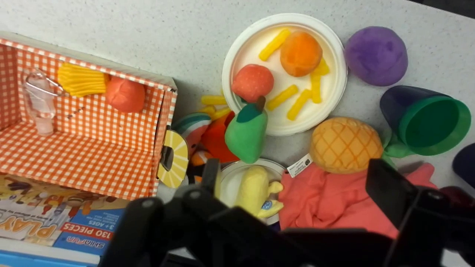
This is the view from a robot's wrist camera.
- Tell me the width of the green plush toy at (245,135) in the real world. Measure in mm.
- It's about 50mm across.
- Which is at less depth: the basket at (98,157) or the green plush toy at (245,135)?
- Should be the green plush toy.
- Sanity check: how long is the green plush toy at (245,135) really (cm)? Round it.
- Approximately 8cm.
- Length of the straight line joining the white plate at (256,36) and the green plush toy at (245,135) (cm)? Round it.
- roughly 14cm
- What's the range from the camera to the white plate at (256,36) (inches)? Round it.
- It's about 14in away.
